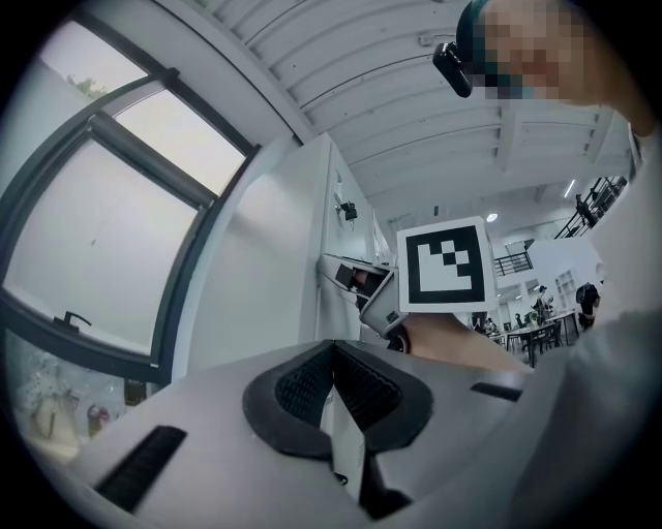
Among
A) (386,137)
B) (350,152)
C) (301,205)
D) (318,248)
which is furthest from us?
(350,152)

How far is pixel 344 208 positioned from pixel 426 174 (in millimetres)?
1830

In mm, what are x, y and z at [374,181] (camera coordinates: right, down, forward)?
(487, -963, 1671)

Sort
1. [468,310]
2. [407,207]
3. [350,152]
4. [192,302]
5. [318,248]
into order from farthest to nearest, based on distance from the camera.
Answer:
1. [407,207]
2. [350,152]
3. [192,302]
4. [318,248]
5. [468,310]

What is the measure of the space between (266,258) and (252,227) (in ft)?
0.46

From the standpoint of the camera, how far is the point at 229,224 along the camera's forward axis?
18.81 inches

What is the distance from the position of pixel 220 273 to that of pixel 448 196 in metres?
2.14

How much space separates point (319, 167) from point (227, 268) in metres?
0.31

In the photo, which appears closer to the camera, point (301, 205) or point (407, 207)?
point (301, 205)

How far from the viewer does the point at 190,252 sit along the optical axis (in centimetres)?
55.8

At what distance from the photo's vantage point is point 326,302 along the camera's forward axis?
22.0 centimetres

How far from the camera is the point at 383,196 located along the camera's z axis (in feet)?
5.85

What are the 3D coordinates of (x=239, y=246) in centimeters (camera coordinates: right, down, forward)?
(-22.3, -4.1, 33.8)

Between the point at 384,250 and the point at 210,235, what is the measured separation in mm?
871

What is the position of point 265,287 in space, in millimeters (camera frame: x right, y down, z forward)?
(-101, 36, 220)

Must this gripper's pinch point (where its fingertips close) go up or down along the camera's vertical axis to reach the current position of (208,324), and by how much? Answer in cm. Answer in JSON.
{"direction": "down", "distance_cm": 8.6}

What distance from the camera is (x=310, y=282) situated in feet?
0.65

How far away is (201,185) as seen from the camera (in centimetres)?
63.8

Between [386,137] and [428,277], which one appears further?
[386,137]

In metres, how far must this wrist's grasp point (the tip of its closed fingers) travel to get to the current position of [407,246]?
0.08

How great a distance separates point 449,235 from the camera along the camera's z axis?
91mm

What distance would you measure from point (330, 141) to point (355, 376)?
1.845ft

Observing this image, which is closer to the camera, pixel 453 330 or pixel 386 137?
pixel 453 330

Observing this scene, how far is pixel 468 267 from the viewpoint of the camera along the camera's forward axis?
0.265ft

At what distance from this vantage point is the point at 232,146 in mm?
899

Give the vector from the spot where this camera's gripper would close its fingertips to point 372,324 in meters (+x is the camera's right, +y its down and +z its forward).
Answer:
(0.024, -0.003, 0.011)

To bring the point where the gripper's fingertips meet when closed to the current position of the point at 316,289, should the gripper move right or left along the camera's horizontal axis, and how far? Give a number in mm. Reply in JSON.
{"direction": "left", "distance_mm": 31}
